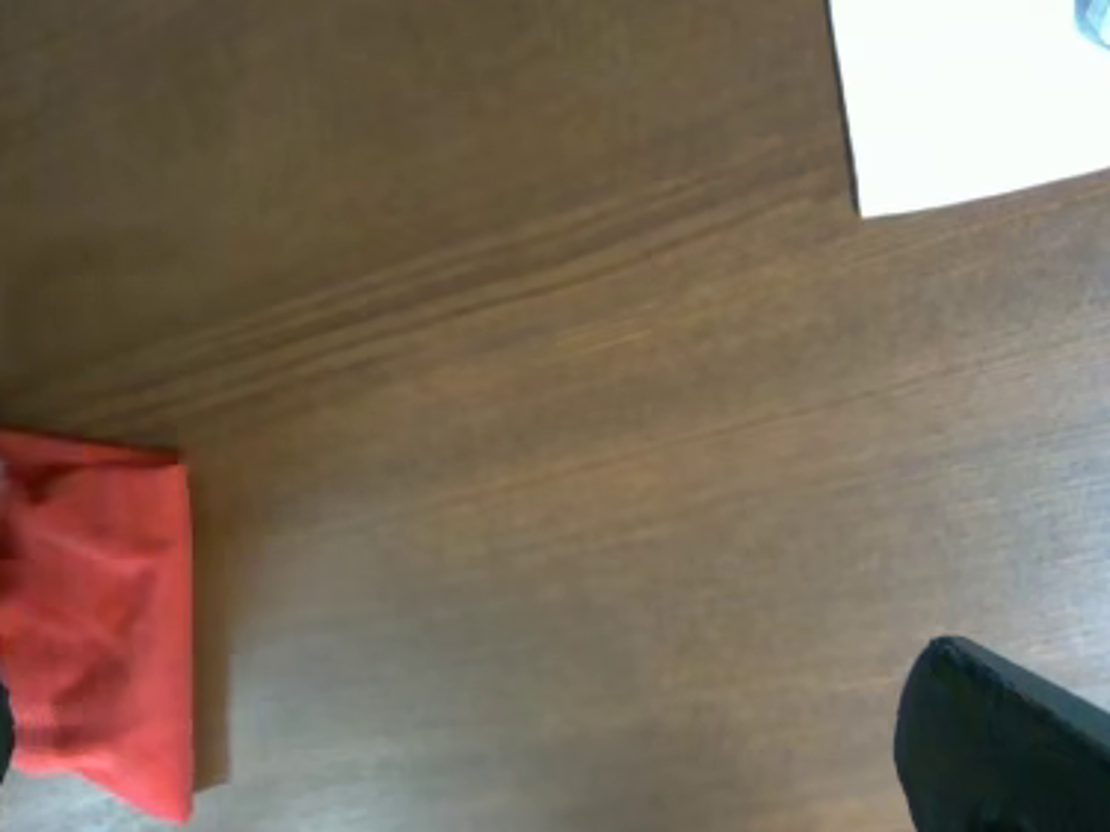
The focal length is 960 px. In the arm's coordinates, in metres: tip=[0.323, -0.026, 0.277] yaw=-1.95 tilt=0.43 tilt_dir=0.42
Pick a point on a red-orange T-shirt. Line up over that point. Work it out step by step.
Red-orange T-shirt: pixel (78, 602)
Where the gripper would land: (694, 329)
Offset right in the image ≈ -0.266 m
Offset up in the image ≈ -0.135 m
Image right, in the arm's axes = (cos(yaw), sin(yaw)) = (cos(-1.95), sin(-1.95)) = (-0.370, -0.929)
Image up, in the arm's axes = (-sin(yaw), cos(yaw)) = (0.929, -0.370)
Move = offset right × image right + offset up × image up = -0.266 × (-0.370, -0.929) + (-0.135) × (0.929, -0.370) = (-0.027, 0.297) m
New position = tip + move = (0.323, -0.026) + (-0.027, 0.297) = (0.296, 0.271) m
Distance to move = √((-0.027)² + 0.297²) = 0.298 m
Already lined up (within 0.02 m)? 0.298 ≥ 0.02, so no
